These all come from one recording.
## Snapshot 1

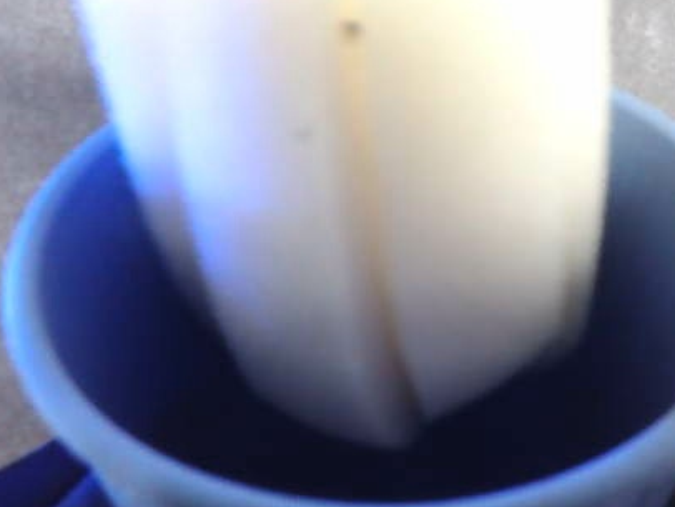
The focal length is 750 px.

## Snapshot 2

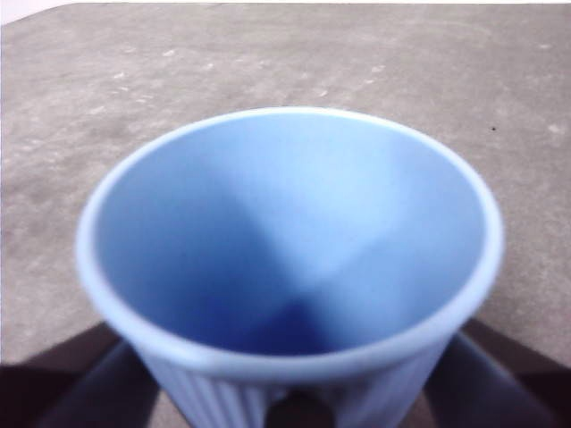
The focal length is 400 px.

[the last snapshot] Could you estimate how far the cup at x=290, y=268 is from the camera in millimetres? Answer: 126
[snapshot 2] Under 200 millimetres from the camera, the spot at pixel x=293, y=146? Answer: Yes.
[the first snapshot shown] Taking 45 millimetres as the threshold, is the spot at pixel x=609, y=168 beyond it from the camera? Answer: Yes.
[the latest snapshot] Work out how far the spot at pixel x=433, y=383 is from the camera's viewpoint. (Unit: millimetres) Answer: 94
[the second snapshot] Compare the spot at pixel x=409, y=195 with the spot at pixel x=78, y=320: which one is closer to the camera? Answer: spot at pixel x=409, y=195
